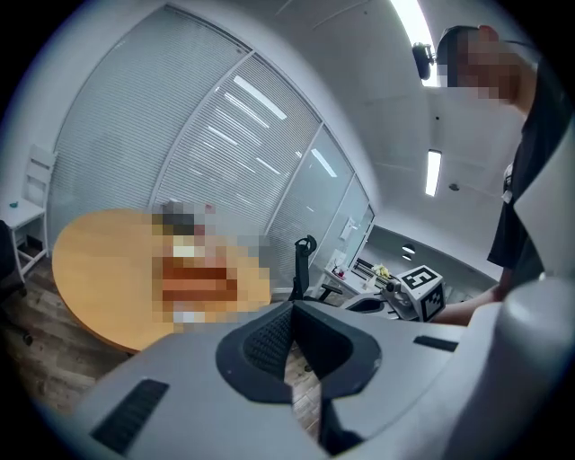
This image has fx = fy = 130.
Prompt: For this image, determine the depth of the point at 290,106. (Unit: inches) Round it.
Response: about 44 in

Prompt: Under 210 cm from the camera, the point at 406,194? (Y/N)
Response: N

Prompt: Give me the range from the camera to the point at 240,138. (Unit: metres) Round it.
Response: about 0.99 m

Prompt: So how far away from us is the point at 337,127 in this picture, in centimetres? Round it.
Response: about 158 cm

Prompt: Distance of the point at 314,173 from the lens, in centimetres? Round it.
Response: about 162 cm

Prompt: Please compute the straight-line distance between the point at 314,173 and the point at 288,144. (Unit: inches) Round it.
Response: about 20 in

